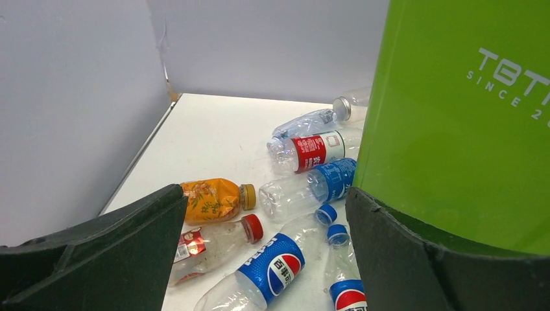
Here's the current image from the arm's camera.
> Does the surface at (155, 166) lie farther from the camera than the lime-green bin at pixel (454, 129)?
Yep
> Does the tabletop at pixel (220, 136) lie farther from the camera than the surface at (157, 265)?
Yep
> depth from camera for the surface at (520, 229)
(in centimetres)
17.8cm
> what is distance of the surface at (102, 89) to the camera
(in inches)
19.3in
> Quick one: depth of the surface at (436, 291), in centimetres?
6.5cm
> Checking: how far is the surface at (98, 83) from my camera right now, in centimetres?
48.0cm
